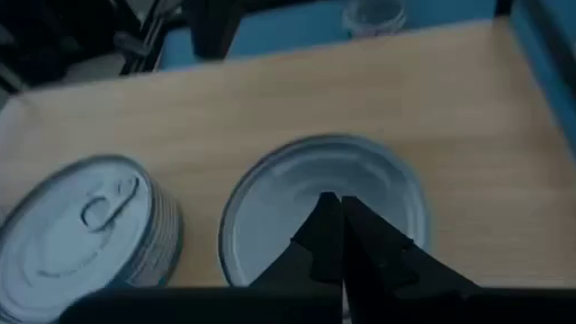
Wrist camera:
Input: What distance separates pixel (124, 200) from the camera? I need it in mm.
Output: Roughly 175 mm.
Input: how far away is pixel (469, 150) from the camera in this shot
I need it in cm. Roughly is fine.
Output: Roughly 17 cm.
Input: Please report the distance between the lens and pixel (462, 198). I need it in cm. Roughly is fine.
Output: Roughly 16 cm.
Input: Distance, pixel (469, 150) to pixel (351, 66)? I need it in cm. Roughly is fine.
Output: Roughly 10 cm.
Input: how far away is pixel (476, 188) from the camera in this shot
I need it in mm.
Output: Roughly 162 mm.
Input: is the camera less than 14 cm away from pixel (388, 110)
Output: No.
